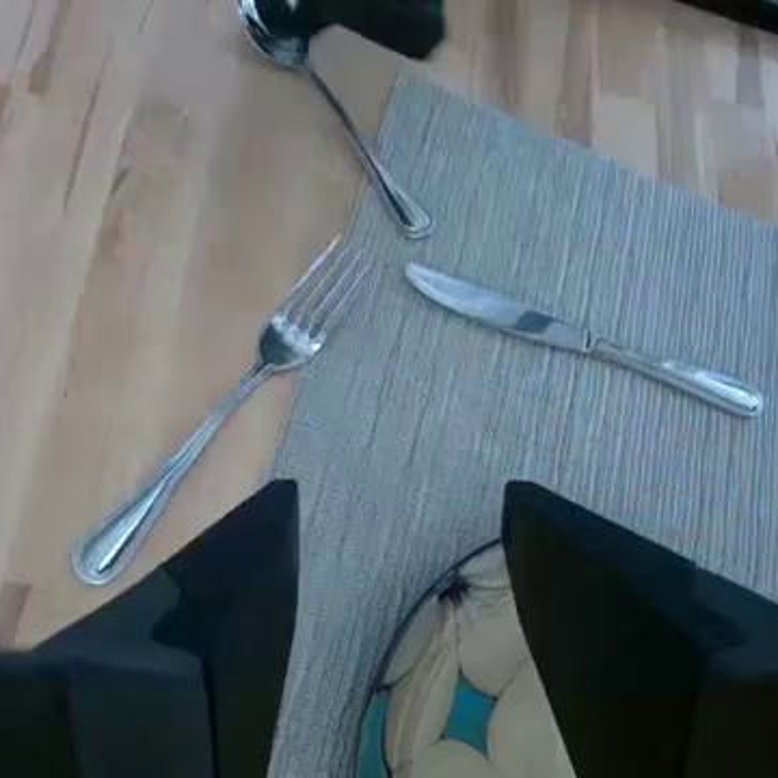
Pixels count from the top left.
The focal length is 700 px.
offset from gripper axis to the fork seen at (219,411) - 7.1 centimeters to the left; 6.3 centimeters down.
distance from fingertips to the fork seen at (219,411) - 22.8 centimeters.
